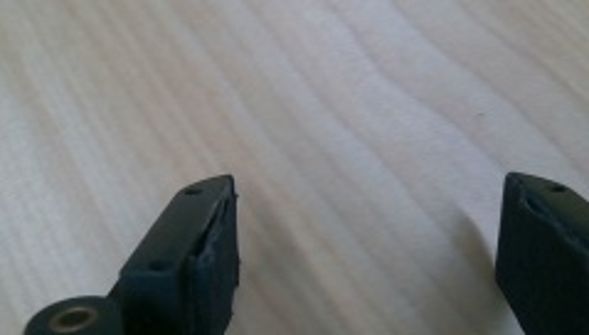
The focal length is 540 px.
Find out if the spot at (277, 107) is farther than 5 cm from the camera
Yes
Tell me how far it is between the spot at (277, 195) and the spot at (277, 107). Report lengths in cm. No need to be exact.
About 2 cm
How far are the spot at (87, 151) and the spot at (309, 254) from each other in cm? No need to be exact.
About 5 cm
